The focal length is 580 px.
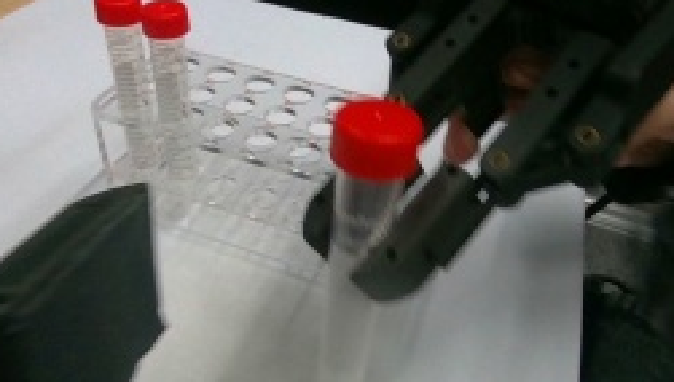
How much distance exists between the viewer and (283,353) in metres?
0.279

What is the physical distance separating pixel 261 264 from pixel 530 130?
201mm

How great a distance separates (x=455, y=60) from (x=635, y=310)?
0.254 meters

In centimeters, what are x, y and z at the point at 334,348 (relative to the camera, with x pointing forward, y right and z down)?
(16.9, -0.1, 4.5)

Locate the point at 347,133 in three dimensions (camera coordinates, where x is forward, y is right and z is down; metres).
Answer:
(0.131, 0.002, -0.013)

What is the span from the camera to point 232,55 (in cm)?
49.3

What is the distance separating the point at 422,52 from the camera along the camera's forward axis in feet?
0.608

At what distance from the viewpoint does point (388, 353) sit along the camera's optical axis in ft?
0.927

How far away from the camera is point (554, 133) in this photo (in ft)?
0.498

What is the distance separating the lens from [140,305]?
9.1 centimetres

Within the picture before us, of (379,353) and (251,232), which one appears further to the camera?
(251,232)

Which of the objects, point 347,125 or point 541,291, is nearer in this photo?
point 347,125

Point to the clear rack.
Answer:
(248, 146)

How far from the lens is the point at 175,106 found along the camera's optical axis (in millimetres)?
291

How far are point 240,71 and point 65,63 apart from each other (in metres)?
0.204

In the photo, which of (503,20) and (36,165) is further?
(36,165)

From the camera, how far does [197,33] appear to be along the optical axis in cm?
51.6

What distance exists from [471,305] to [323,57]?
0.269m
